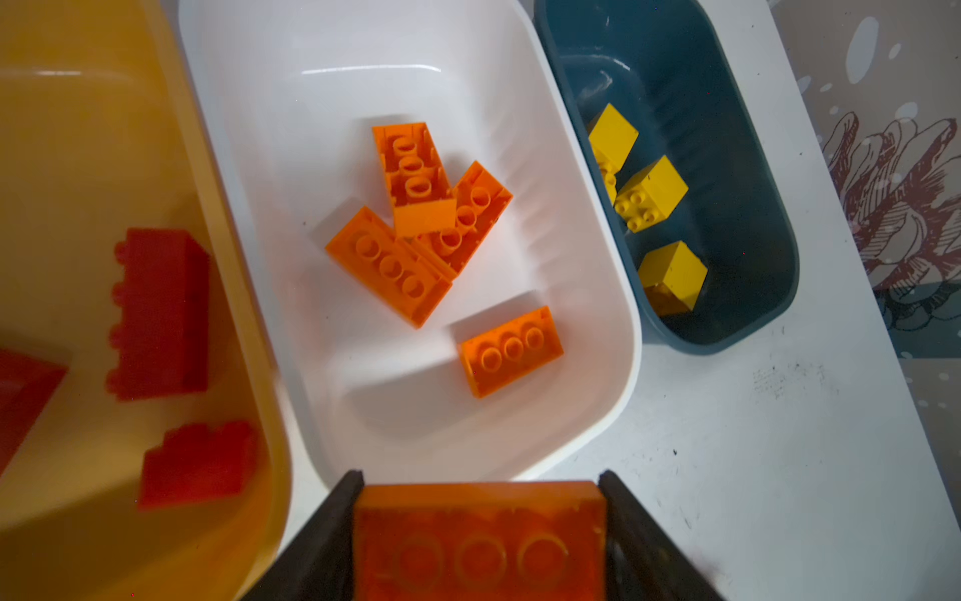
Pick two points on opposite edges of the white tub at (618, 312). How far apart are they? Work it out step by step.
Physical span ≈ 16.3 cm
Opposite edges: (250, 272), (587, 168)
Apparent span = √((587 - 250)² + (272 - 168)²) = 353 px
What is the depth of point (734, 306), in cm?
25.0
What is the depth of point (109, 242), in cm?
15.5
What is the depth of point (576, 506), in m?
0.078
